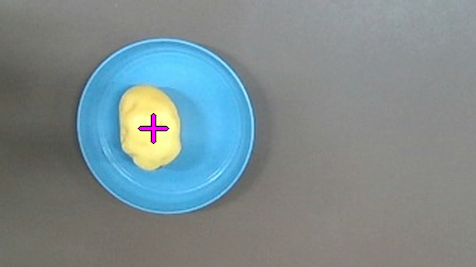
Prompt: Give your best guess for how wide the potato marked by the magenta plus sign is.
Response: 0.064 m

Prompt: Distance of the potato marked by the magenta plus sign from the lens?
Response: 0.587 m

